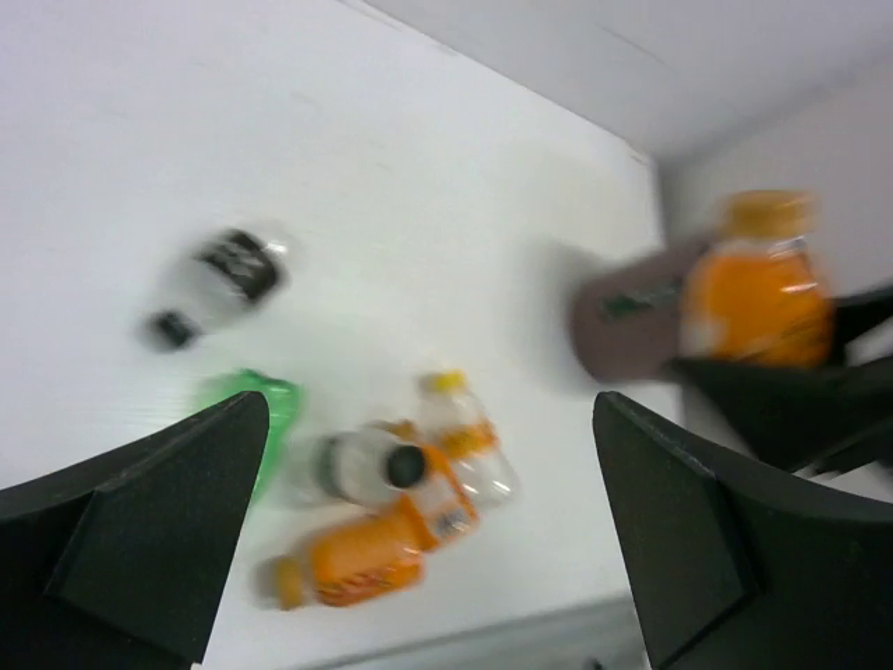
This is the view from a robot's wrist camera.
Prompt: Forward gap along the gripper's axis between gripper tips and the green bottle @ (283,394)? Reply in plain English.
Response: 15.4 centimetres.

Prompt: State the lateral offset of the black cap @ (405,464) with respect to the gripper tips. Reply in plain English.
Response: 2.5 centimetres to the left.

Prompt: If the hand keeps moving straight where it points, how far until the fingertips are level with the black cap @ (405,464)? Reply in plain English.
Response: Approx. 8.9 centimetres.

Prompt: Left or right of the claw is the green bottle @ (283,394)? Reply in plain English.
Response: Easy: left.

